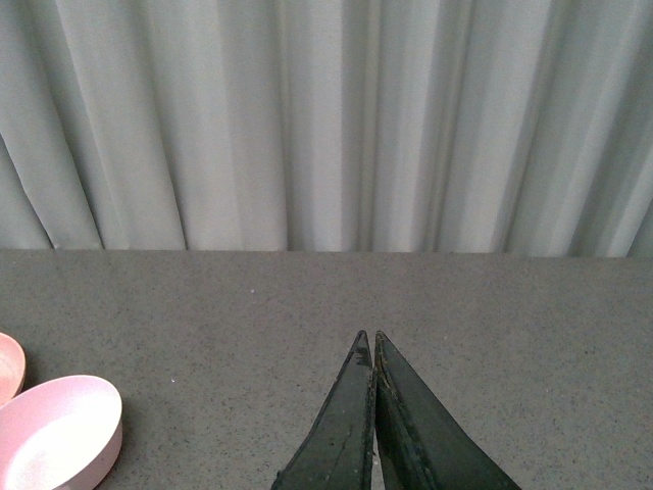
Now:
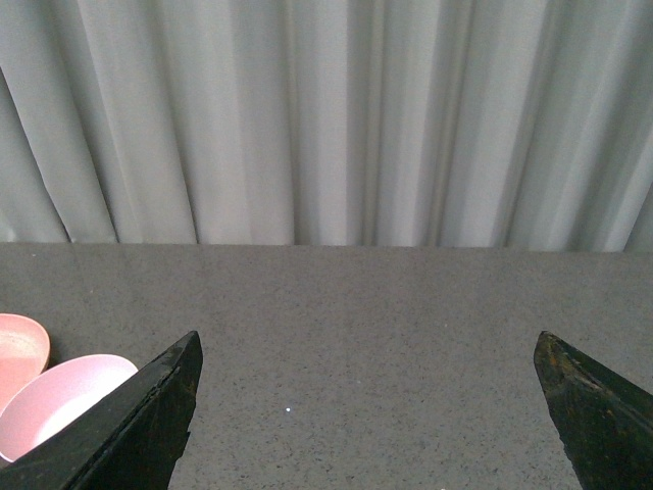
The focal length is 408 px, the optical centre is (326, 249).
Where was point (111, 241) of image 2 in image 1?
[96, 247]
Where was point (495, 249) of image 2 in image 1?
[495, 255]
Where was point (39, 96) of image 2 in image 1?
[15, 96]
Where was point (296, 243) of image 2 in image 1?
[289, 249]
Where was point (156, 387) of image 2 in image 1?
on the gripper
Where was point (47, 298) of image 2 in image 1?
[26, 310]
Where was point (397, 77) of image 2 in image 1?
[394, 76]
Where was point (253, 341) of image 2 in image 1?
[243, 356]
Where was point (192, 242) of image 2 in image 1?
[180, 248]
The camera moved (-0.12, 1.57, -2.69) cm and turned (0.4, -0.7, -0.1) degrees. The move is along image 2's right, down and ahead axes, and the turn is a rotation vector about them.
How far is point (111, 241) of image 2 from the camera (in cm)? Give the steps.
In image 1: (96, 247)
Lens distortion: small
Without the rotation = (96, 247) rotated by (-0.4, 0.7, 0.1) degrees = (103, 249)
Parallax in x = 103 − 111 = -8 px, too small to triangulate
Estimated depth ≈ 74.0 cm
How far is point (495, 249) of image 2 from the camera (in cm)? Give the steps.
In image 1: (495, 255)
Lens distortion: small
Without the rotation = (495, 255) rotated by (-0.4, 0.7, 0.1) degrees = (501, 258)
Parallax in y = 258 − 249 = 9 px, too small to triangulate
Estimated depth ≈ 71.9 cm
